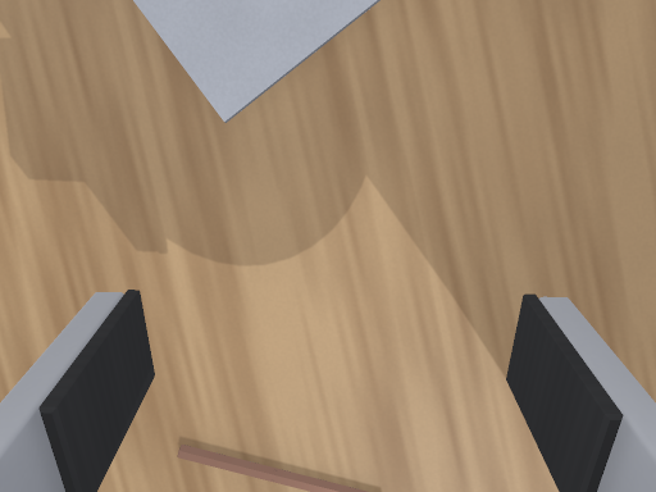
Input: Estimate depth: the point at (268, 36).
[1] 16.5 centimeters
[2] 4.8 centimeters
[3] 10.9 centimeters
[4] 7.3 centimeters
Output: 3
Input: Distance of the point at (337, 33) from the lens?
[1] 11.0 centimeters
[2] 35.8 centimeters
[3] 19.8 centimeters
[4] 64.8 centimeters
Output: 1
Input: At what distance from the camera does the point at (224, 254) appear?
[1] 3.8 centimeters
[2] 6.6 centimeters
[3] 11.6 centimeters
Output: 3
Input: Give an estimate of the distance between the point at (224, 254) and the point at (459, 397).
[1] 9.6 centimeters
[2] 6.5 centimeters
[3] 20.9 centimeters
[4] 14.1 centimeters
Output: 2
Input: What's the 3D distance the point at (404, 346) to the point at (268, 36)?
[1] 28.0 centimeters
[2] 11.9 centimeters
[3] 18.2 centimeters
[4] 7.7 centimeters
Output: 4
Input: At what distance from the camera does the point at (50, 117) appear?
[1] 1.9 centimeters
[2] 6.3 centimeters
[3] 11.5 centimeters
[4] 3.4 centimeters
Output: 3
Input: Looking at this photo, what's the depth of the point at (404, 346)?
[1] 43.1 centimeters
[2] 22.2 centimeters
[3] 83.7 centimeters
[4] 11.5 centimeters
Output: 4
